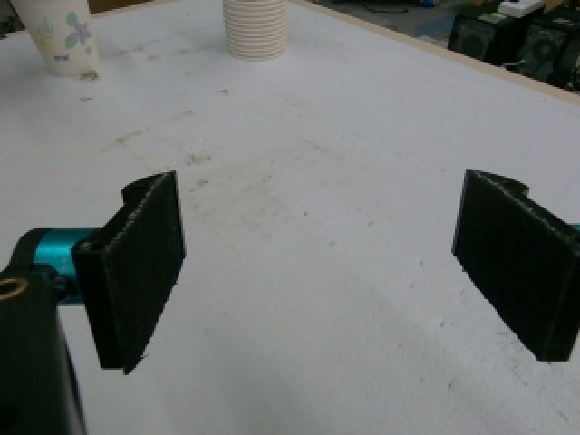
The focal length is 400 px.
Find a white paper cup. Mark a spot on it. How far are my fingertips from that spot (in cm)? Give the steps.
Where the fingertips would meet: pixel (319, 239), depth ≈ 11.2 cm
White paper cup: pixel (57, 22), depth ≈ 38.6 cm
Forward = object depth - fingertip depth = 38.6 - 11.2 = 27.4 cm
Right of the fingertips ≈ -23.7 cm
Down from the fingertips ≈ -19.8 cm
Total distance = √(forward² + right² + down²) = √(27.4² + (-23.7)² + (-19.8)²) = 41.3 cm
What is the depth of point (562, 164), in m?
0.32
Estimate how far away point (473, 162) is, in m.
0.32
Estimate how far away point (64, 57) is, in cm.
41.2
